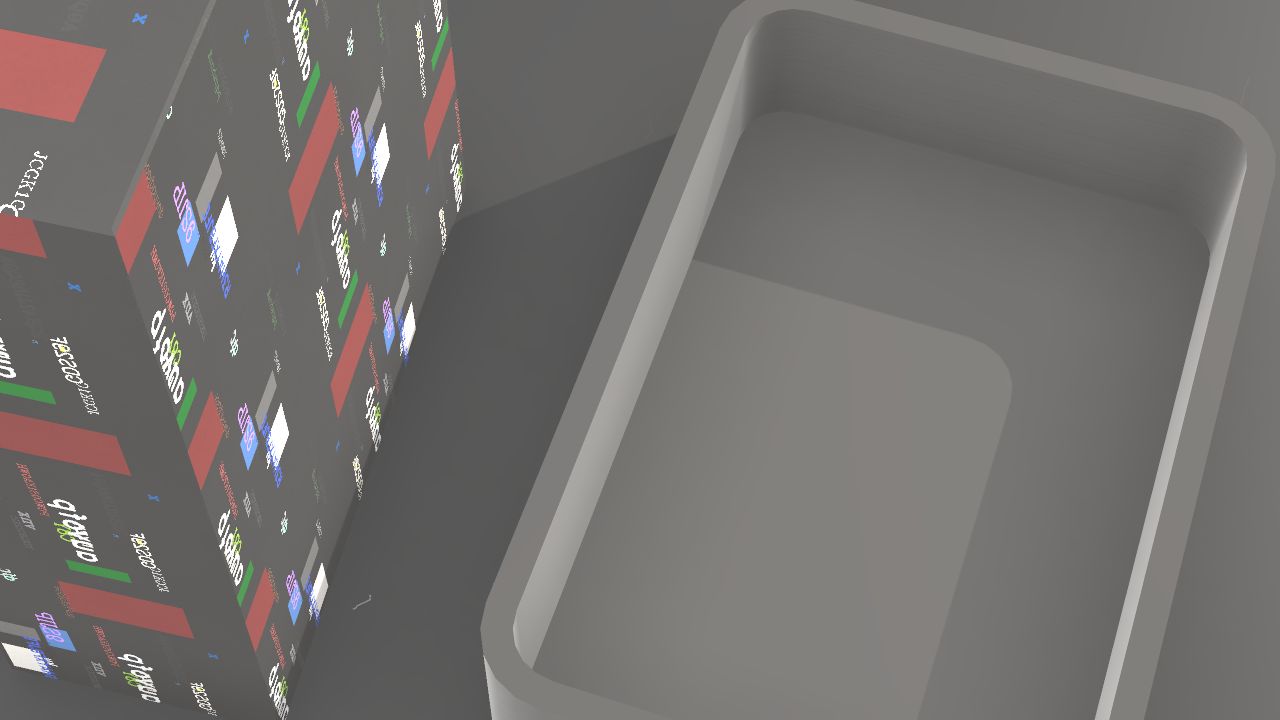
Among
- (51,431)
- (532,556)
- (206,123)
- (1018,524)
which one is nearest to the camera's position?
(206,123)

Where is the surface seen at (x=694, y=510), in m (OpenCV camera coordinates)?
(0.013, 0.037, 0.579)

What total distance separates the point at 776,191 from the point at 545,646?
0.477 feet

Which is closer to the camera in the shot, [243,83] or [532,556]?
[243,83]

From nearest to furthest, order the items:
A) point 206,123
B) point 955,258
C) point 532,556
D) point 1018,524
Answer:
point 206,123
point 532,556
point 1018,524
point 955,258

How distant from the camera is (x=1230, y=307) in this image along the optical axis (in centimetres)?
55.8

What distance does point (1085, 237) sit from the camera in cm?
62.1

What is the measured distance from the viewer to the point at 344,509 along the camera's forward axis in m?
0.57

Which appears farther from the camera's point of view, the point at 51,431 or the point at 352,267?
the point at 352,267

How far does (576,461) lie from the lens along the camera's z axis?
1.762 feet

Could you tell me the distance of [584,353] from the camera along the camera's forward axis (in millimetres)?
606

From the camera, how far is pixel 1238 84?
0.65 meters

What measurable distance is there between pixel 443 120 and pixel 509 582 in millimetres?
130

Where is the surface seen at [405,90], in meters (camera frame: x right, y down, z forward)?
(-0.054, -0.062, 0.543)

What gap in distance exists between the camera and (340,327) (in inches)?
20.80

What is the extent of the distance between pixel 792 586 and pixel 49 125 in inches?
9.69

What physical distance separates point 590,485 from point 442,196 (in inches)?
3.62

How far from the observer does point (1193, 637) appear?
565 mm

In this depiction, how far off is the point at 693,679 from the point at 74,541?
153 mm

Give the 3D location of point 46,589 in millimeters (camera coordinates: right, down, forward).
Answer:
(-129, 50, 510)

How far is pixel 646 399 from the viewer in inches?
23.44

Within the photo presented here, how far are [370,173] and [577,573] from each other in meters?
0.11
